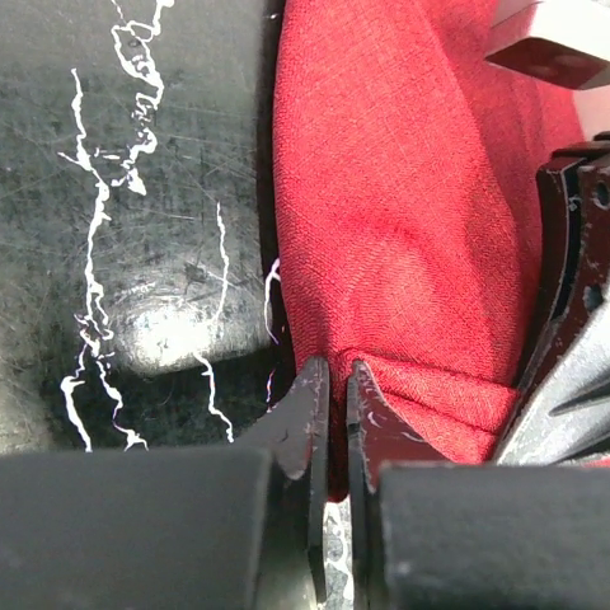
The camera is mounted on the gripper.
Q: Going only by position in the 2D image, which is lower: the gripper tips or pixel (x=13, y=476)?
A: pixel (x=13, y=476)
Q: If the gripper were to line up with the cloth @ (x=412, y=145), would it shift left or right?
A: right
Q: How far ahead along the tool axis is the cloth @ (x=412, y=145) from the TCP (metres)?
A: roughly 0.074 m
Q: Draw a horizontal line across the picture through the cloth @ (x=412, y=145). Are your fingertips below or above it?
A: below
